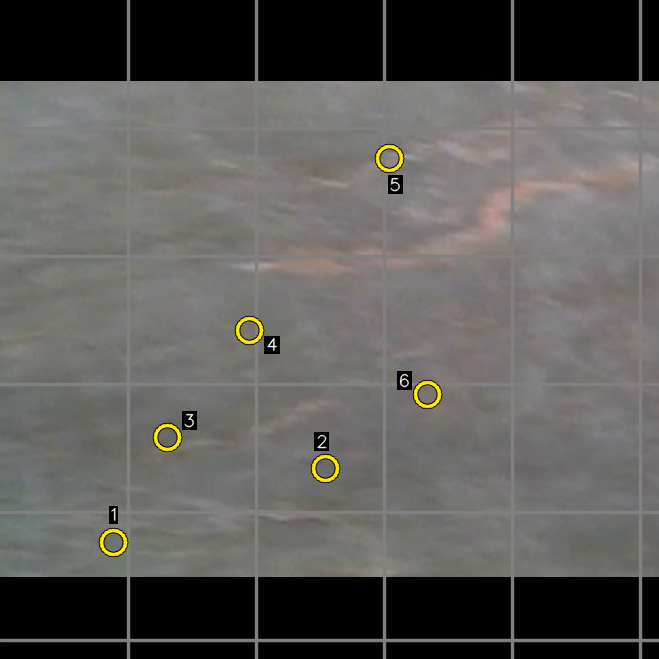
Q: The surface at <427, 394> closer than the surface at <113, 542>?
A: no
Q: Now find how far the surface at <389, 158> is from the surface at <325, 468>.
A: about 120mm
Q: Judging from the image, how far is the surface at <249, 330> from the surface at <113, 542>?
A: about 74mm
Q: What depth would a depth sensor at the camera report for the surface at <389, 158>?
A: about 360mm
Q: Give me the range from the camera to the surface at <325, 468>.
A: about 301mm
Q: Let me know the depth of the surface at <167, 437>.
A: about 291mm
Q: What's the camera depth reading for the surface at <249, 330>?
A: about 313mm
